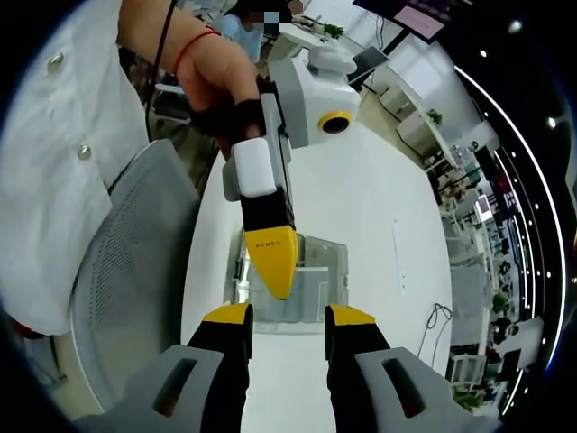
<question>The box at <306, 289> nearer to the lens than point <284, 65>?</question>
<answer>No.</answer>
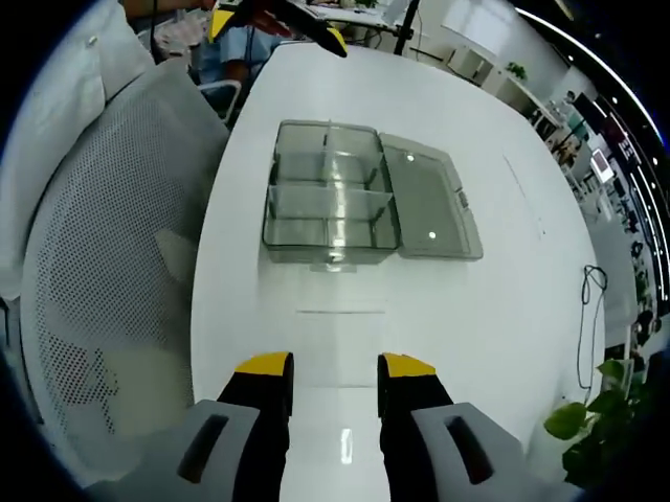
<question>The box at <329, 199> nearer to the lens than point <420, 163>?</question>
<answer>Yes.</answer>
